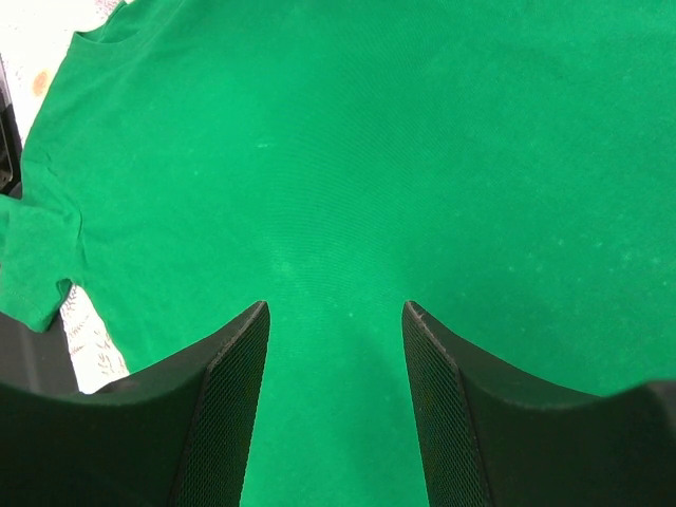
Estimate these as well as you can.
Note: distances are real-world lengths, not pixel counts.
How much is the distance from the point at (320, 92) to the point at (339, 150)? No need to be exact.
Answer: Around 5 centimeters.
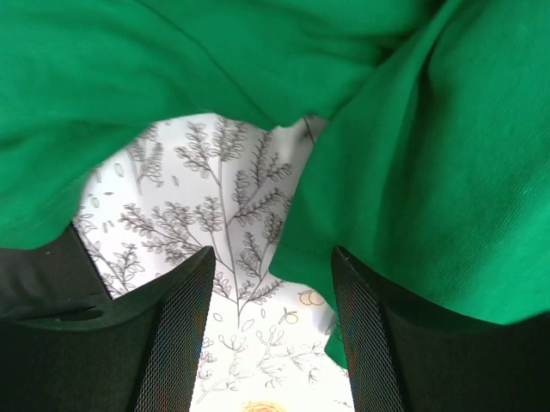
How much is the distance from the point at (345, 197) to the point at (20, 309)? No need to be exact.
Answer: Around 20 centimeters.
